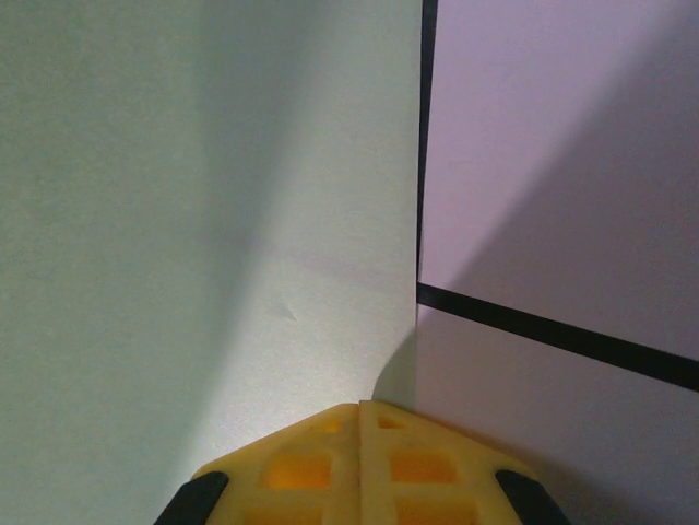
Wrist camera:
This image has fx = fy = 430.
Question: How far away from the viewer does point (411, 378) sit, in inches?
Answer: 3 in

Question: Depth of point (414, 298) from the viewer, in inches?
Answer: 3 in

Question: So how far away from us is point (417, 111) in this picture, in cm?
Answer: 7 cm

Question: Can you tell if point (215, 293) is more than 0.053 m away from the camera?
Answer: Yes

